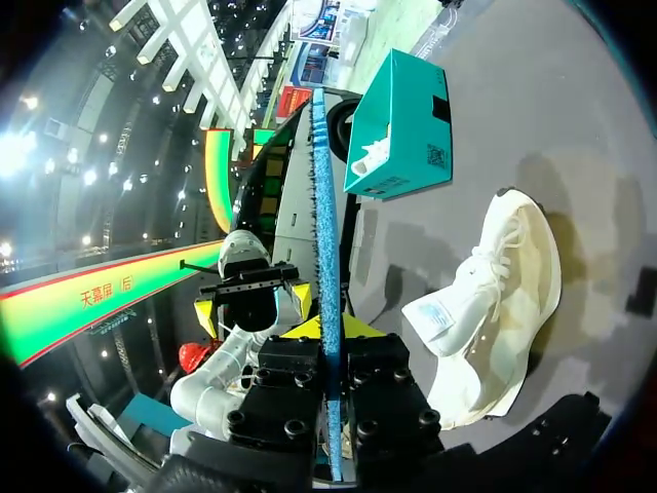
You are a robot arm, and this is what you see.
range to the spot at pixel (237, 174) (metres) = 5.87
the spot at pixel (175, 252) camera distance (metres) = 5.23
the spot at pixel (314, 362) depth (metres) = 0.07
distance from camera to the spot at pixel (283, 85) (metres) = 6.06
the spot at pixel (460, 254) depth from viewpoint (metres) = 0.32
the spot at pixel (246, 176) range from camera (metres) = 2.52
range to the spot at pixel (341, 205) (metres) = 2.66
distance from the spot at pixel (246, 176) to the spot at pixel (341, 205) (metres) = 1.25
